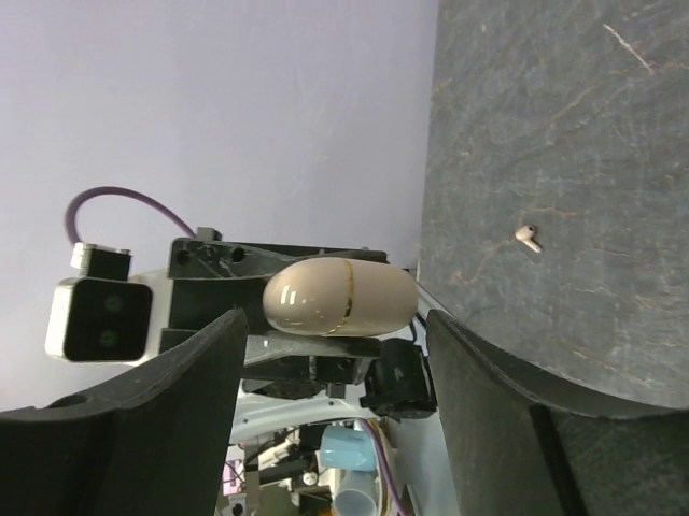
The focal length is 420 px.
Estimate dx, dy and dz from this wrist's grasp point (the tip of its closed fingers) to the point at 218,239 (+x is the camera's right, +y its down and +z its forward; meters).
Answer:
(-0.065, -0.031, 0.077)

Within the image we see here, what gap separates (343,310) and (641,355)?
0.939 ft

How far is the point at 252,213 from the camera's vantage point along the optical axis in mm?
731

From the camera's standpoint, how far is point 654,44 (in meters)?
0.29

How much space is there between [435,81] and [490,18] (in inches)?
6.30

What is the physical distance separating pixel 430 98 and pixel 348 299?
2.269ft

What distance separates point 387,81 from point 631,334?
0.56 meters

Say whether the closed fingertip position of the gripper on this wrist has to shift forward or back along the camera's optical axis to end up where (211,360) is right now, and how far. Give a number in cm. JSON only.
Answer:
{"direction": "back", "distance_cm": 4.4}

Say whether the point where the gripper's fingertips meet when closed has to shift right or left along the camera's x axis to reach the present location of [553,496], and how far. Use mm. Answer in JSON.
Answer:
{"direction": "right", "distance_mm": 34}

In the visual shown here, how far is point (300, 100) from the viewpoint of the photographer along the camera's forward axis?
2.283 feet

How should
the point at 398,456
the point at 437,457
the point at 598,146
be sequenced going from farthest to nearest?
the point at 398,456
the point at 437,457
the point at 598,146

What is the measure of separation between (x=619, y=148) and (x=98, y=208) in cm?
70.8

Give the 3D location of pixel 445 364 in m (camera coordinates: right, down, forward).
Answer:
(0.029, 0.030, 0.119)

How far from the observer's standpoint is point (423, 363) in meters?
0.50

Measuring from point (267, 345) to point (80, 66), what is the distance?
661 mm

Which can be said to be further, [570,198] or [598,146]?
[570,198]

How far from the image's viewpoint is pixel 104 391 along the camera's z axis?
0.08 metres

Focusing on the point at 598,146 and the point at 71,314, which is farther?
the point at 598,146

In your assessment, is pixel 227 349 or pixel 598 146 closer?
pixel 227 349

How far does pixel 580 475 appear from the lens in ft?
0.19

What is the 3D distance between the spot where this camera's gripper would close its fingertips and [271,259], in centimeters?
4.8

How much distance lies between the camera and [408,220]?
0.79m

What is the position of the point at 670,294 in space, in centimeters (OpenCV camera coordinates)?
(22.2, 2.4, 28.2)

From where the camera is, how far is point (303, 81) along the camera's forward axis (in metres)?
0.69

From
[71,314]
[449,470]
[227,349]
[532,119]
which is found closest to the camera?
[227,349]

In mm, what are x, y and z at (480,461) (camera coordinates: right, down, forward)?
(30, 44, 91)

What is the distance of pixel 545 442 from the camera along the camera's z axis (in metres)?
0.06
